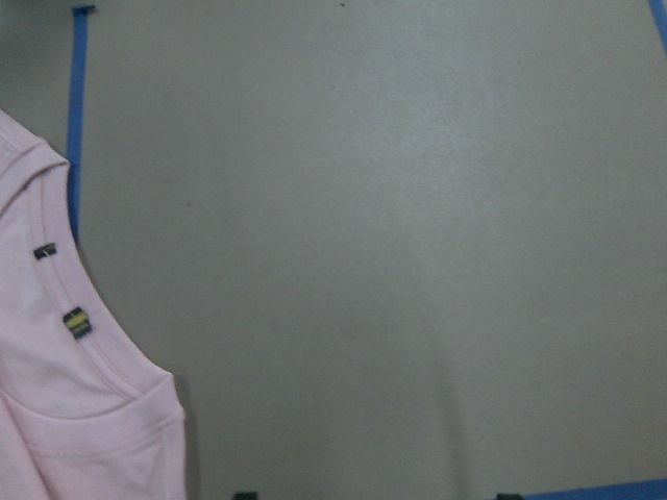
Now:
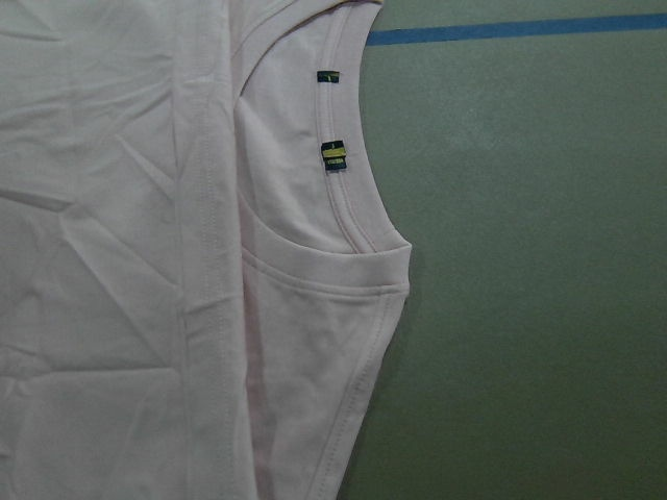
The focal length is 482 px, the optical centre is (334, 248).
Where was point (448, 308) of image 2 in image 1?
out of view
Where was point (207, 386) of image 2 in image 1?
out of view
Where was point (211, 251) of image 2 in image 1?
out of view
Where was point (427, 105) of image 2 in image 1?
out of view
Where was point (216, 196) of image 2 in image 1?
out of view
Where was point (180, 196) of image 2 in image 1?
out of view
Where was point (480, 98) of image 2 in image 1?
out of view
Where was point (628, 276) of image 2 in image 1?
out of view
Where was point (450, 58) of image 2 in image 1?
out of view
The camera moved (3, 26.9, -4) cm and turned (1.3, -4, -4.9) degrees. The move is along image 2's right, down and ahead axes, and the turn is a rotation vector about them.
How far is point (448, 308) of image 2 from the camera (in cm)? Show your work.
In image 1: out of view, so can't triangulate
Depth ~ 22.9 cm
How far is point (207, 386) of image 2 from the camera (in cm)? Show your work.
In image 1: out of view, so can't triangulate
Depth ~ 22.5 cm
